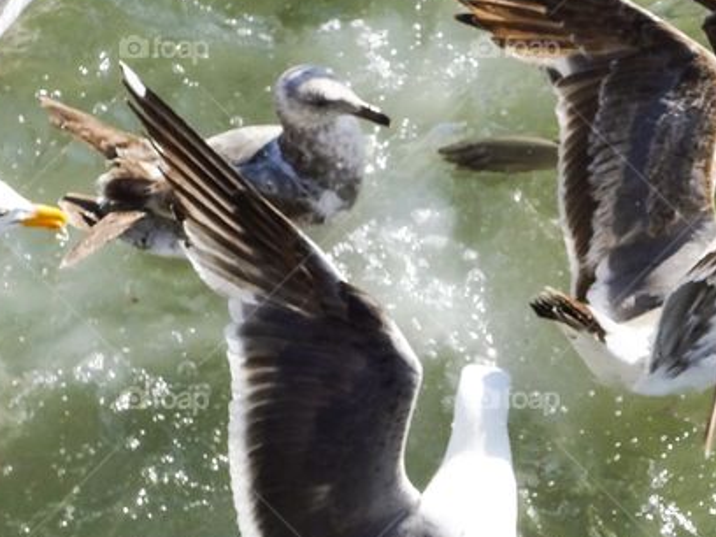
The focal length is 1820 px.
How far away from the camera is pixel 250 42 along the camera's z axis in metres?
8.32

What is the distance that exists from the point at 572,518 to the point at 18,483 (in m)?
2.16

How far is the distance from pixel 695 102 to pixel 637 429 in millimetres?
1360

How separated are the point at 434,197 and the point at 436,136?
13.0 inches

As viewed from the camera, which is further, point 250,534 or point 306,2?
point 306,2

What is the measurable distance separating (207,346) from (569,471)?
1.55 metres

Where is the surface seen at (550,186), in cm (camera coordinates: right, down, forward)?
(83, -35, 787)

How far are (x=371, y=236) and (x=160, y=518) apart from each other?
1536mm

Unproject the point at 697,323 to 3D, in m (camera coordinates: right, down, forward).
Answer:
(1.26, 0.21, 6.70)

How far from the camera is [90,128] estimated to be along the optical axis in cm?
769

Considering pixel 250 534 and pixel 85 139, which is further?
pixel 85 139

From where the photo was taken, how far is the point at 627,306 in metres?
7.02

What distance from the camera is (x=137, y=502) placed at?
7174 millimetres

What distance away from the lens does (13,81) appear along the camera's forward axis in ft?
27.1

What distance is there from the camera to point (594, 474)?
7.18 metres

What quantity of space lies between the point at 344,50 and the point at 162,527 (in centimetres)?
240

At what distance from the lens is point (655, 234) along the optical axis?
278 inches

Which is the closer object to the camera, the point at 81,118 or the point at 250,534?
the point at 250,534

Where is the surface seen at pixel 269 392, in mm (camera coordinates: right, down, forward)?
(-297, 416, 6232)

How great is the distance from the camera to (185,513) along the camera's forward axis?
7.13 meters

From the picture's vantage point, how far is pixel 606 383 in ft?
23.6
